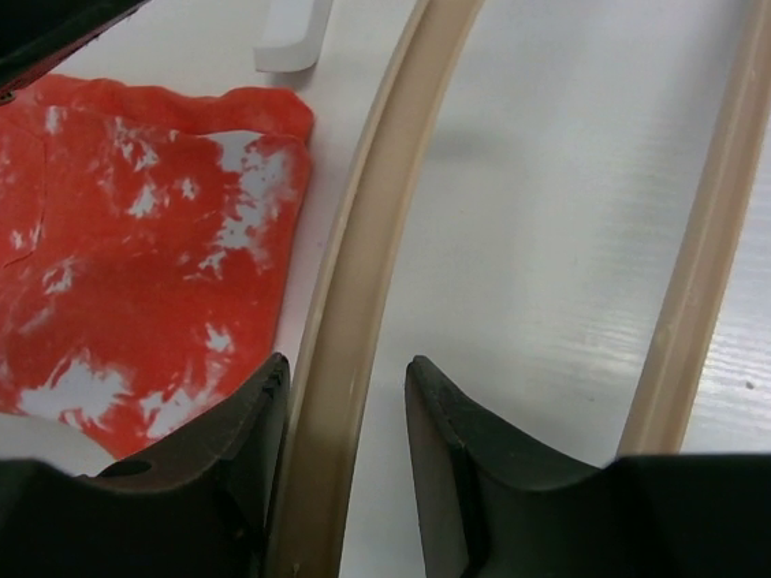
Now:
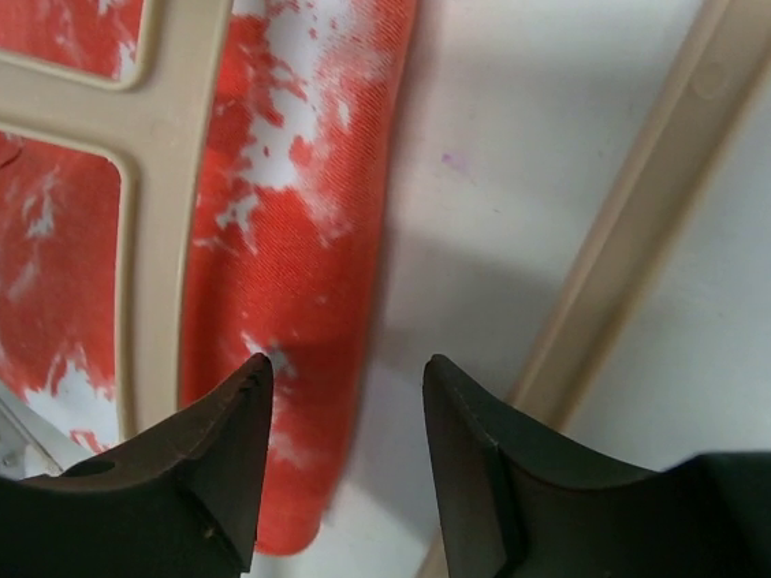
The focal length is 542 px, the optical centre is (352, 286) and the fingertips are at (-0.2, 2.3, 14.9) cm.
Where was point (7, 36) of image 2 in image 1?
[50, 181]
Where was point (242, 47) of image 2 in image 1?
[225, 185]
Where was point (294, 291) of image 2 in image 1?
[241, 298]
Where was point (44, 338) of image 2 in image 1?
[52, 351]
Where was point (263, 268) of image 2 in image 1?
[225, 286]
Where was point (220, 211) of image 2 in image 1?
[201, 261]
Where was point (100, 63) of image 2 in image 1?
[126, 195]
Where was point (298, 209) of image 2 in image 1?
[247, 256]
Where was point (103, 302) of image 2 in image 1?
[111, 320]
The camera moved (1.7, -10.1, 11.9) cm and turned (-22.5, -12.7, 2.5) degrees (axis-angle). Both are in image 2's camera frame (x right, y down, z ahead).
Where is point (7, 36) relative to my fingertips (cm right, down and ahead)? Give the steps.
Match in image 1: (50, 181)
Lens distortion: small
Corrected for the turn = (50, 181) rotated by (22.5, 12.7, -2.5) degrees = (150, -35)
Shift in x = 150 - 7 = 143 px
Pixels from centre = 150 - 352 = -202 px
Depth = (focal length × move right - pixels from centre × move ahead) / shift = (542 × 1.7 - (-202) × 11.9) / 143 = (921.4 - (-2403.8)) / 143 = 3325.2 / 143 = 23.3 cm
Right of the camera ≈ -15.0 cm
Down from the camera ≈ -10.8 cm
From the fingertips = (right, down, depth) - fingertips = (-15.0, -10.8, 23.3) - (-0.2, 2.3, 14.9) = (-14.8, -13.1, 8.4) cm
Between the fingers? no
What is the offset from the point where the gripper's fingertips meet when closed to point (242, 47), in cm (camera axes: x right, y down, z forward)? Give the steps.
Match in image 1: (225, 185)
Lens distortion: small
Corrected for the turn = (225, 185) rotated by (22.5, 12.7, -2.5) degrees = (328, -56)
Shift in y = -56 - 47 = -103 px
Pixels from centre = -56 - 286 = -342 px
Depth = (focal length × move down - pixels from centre × move ahead) / shift = (542 × (-10.1) - (-342) × 11.9) / (-103) = (-5474.2 - (-4069.8)) / (-103) = -1404.4 / (-103) = 13.6 cm
Right of the camera = (x - centre x) × depth / focal length = (242 - 352) × 13.6 / 542 = -2.8 cm
Down from the camera = (y - centre y) × depth / focal length = (47 - 286) × 13.6 / 542 = -6.0 cm
From the fingertips = (right, down, depth) - fingertips = (-2.8, -6.0, 13.6) - (-0.2, 2.3, 14.9) = (-2.6, -8.3, -1.3) cm
Between the fingers? no
